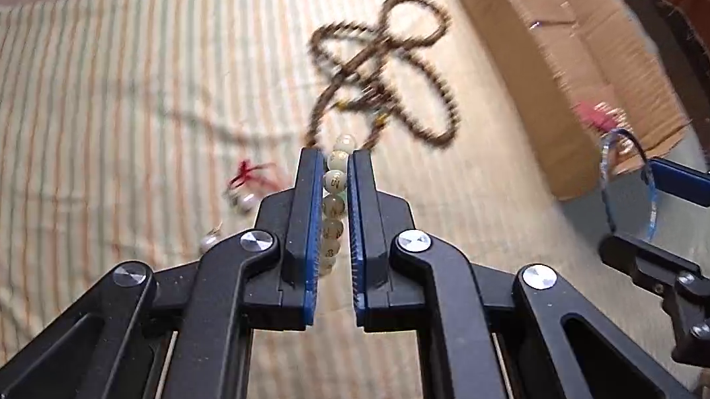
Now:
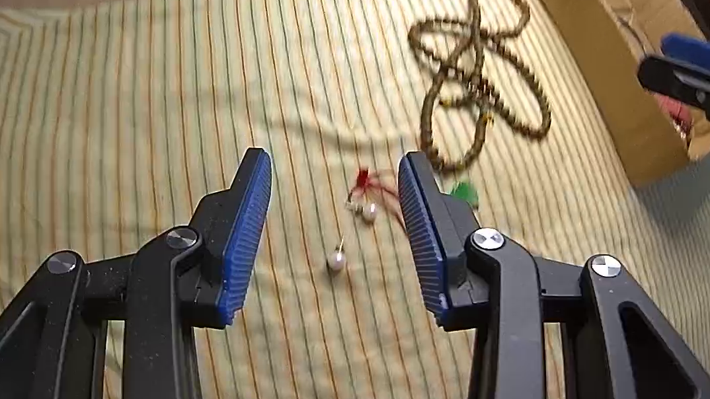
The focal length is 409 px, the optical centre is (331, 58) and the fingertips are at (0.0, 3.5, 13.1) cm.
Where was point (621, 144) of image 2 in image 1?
[543, 155]
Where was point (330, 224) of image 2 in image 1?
[207, 210]
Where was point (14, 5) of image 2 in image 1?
out of view
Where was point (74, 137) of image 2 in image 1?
[0, 115]
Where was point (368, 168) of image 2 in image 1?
[250, 161]
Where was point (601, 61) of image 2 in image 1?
[521, 72]
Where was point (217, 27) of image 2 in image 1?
[132, 26]
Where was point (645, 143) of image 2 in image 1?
[565, 156]
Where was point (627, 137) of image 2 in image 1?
[548, 149]
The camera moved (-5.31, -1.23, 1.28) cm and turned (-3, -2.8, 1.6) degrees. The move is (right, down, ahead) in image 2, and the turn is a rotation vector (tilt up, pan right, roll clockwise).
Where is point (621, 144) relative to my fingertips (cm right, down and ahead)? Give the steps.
Match in image 1: (543, 155)
Lens distortion: too large to triangulate
Depth ≈ 25.6 cm
Right of the camera ≈ 22.7 cm
Down from the camera ≈ 6.7 cm
Offset = (right, down, depth) - fingertips = (22.7, 6.7, 25.6) - (0.0, 3.5, 13.1) = (22.7, 3.2, 12.5) cm
Between the fingers? no
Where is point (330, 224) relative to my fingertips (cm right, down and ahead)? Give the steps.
Match in image 1: (207, 210)
Lens distortion: too large to triangulate
Depth ≈ 19.5 cm
Right of the camera ≈ -0.1 cm
Down from the camera ≈ 8.5 cm
Offset = (right, down, depth) - fingertips = (-0.1, 8.5, 19.5) - (0.0, 3.5, 13.1) = (-0.1, 5.0, 6.4) cm
Between the fingers? no
